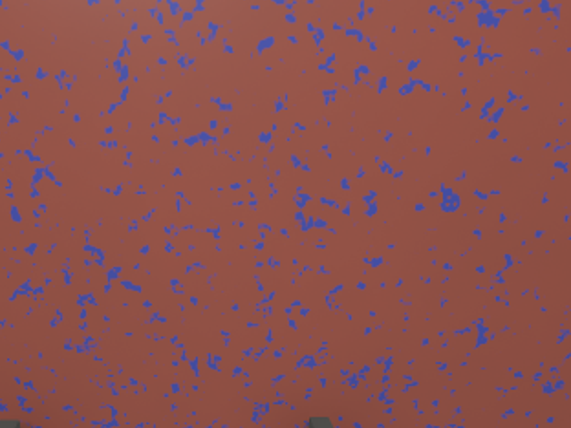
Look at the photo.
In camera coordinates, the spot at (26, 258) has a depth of 13.3 cm.
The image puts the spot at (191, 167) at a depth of 13.6 cm.
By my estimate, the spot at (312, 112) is 13.9 cm from the camera.
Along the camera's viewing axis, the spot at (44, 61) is 12.3 cm out.
